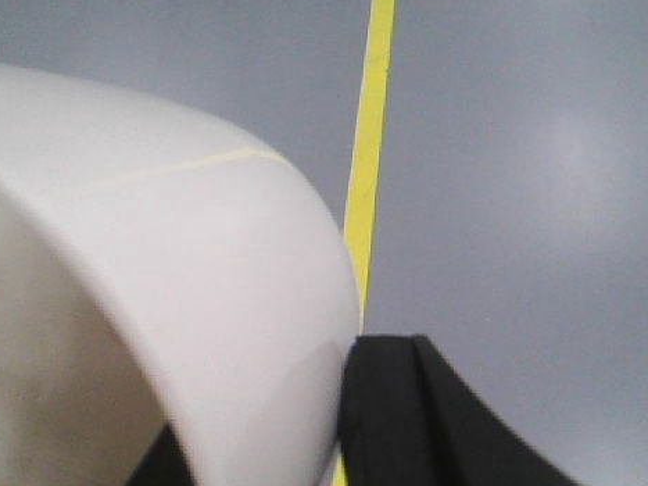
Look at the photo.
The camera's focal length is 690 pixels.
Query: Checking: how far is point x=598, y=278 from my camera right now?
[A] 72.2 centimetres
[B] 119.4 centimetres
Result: [B] 119.4 centimetres
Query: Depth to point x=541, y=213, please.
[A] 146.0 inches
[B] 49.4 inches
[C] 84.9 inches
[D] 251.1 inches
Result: [B] 49.4 inches
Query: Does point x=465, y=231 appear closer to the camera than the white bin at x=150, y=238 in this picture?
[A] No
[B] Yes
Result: [A] No
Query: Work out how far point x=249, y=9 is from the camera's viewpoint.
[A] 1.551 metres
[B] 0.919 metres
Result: [A] 1.551 metres
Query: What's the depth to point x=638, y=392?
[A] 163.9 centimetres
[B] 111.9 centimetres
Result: [B] 111.9 centimetres
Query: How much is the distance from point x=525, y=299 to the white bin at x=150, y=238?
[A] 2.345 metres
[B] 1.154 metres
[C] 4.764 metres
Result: [B] 1.154 metres
